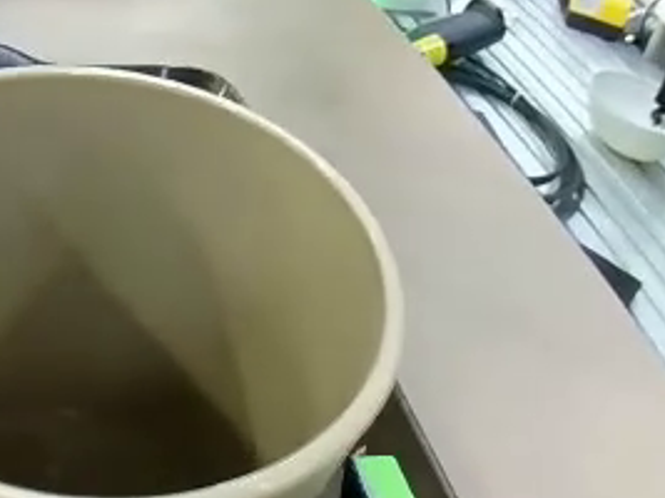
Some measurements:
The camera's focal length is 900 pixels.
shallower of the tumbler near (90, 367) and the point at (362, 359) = the point at (362, 359)
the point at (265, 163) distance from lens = 13 cm
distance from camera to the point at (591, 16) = 105 cm
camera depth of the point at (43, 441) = 16 cm
